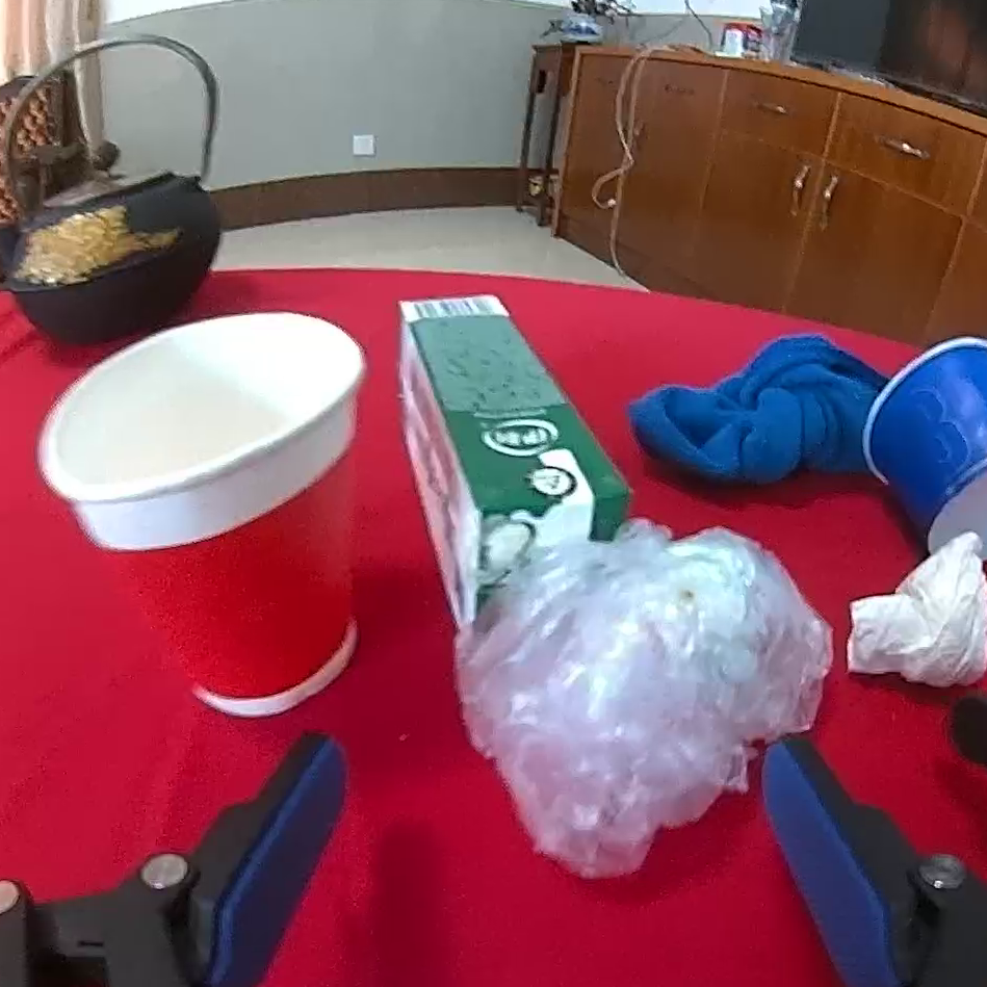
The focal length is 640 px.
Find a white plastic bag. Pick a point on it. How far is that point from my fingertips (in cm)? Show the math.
Where the fingertips would meet: pixel (547, 739), depth ≈ 13.1 cm
White plastic bag: pixel (621, 678), depth ≈ 11.7 cm
Ahead = object depth - fingertip depth = 11.7 - 13.1 = -1.4 cm
Right of the fingertips ≈ 1.4 cm
Down from the fingertips ≈ -1.5 cm
Distance = sqrt(ahead^2 + right^2 + down^2) = sqrt((-1.4)^2 + 1.4^2 + (-1.5)^2) = 2.5 cm
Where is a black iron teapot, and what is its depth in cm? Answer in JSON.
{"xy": [101, 260], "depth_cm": 25.0}
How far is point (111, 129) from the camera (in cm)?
148.6
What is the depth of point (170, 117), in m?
1.58
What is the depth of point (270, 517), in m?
0.11
